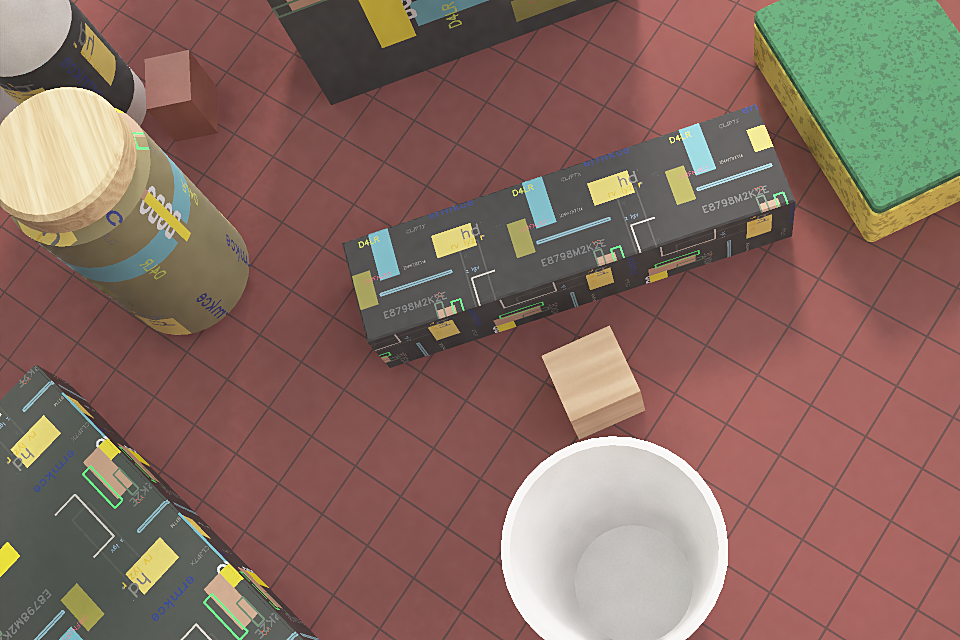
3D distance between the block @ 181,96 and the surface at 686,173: 24 centimetres
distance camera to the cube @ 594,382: 52 centimetres
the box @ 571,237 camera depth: 53 centimetres
